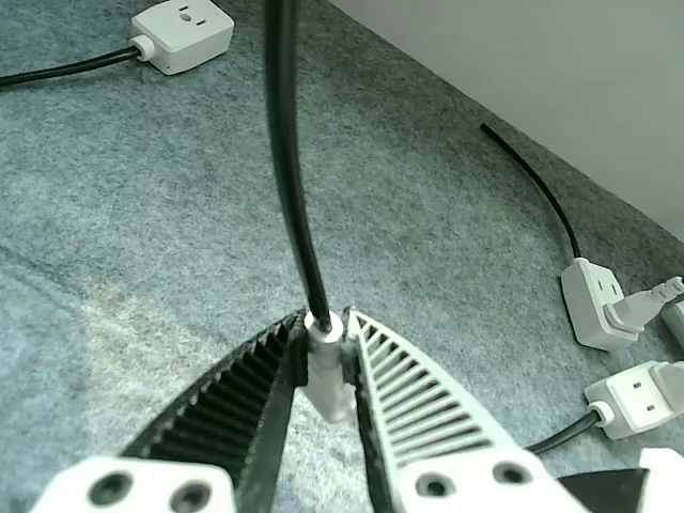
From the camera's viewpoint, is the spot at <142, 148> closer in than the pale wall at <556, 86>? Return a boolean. True
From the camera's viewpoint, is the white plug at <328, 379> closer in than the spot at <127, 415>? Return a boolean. True
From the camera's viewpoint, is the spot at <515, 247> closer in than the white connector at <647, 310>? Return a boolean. False
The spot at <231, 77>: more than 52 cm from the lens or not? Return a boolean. False
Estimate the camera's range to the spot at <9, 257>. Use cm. 16.9 cm
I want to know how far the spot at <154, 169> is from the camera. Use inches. 8.5 in
